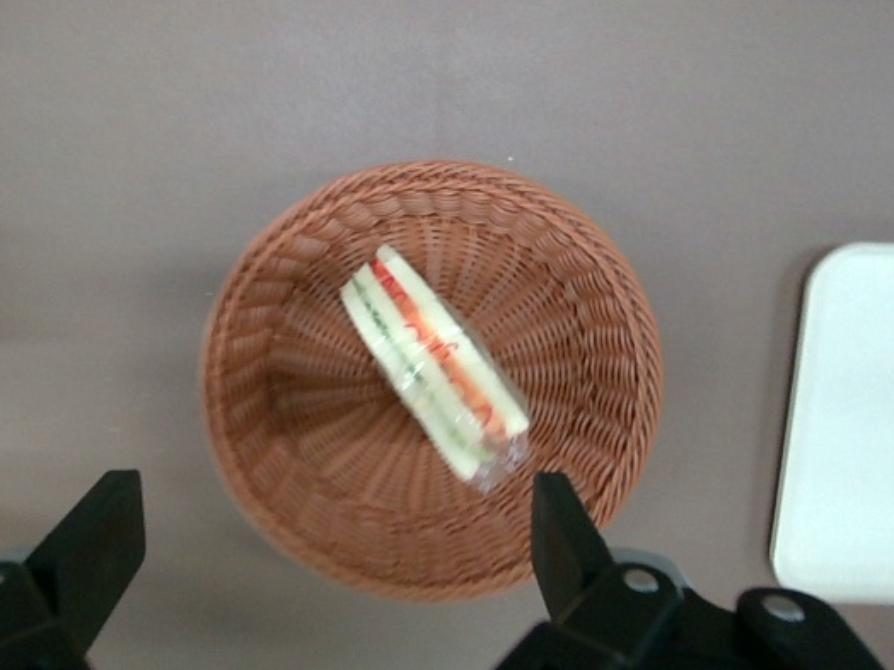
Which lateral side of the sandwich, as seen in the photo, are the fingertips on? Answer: left
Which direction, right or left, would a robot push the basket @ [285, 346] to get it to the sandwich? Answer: right
